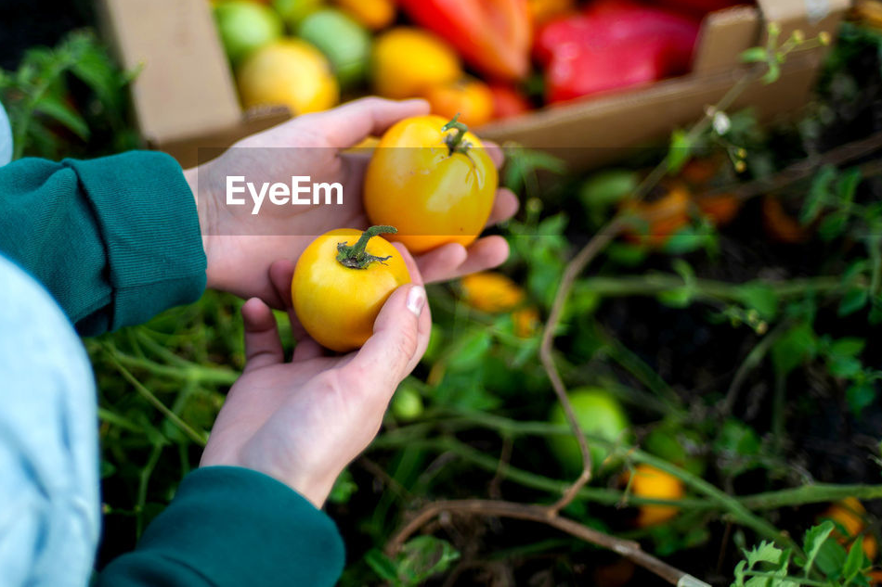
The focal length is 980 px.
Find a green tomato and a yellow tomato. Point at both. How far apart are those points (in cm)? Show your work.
Green tomato: at (591, 425), depth ≈ 56.0 cm
Yellow tomato: at (431, 184), depth ≈ 45.2 cm
Offset in the image plane ≈ 16.9 cm
Depth offset = 56.0 − 45.2 = 10.8 cm
Distance = √(offset in the image plane² + depth offset²) = √(16.9² + 10.8²) = 20.1 cm
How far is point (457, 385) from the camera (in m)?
0.543
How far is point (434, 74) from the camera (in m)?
0.656
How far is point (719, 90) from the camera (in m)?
0.607
